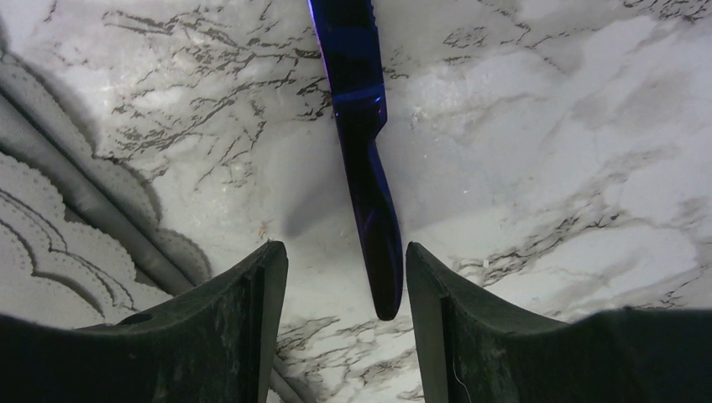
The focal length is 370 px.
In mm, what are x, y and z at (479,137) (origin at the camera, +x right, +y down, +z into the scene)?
(47, -26, 140)

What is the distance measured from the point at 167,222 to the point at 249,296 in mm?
77

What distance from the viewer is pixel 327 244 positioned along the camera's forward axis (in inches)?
6.43

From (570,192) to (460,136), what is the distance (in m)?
0.058

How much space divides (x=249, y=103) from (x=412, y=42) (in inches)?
2.38

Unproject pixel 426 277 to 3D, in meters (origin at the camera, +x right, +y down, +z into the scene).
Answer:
(0.019, 0.021, 0.104)

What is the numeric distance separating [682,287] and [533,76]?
15.0 centimetres

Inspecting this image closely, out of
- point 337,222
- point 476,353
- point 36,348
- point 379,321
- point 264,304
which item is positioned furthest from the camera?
point 379,321

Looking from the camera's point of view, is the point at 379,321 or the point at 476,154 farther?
the point at 379,321

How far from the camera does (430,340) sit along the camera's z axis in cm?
9.8

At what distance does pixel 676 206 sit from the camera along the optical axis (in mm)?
161

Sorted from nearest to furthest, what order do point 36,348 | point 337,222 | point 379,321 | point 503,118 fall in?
point 36,348 < point 503,118 < point 337,222 < point 379,321

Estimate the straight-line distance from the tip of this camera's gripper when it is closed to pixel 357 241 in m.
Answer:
0.015

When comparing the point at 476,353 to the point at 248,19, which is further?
the point at 248,19

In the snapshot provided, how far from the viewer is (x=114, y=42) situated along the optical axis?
0.118 metres

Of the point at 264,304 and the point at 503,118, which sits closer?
the point at 264,304

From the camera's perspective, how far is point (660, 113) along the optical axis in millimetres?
139

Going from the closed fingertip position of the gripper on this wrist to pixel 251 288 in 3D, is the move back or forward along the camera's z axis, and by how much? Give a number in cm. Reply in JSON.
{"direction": "back", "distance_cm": 4.9}

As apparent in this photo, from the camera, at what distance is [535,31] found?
12.2 cm

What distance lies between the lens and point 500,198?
0.155 m

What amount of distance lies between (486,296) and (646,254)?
0.139 metres

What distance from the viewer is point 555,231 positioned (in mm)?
165

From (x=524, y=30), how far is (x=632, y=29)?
0.038 m

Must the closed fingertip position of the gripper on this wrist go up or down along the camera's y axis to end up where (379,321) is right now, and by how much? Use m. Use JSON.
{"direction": "down", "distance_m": 0.042}

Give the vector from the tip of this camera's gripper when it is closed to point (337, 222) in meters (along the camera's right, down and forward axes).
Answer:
(-0.003, -0.011, 0.008)

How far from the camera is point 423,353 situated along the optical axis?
4.32 inches

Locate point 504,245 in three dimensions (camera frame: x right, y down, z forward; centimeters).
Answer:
(6.8, 1.9, 16.8)
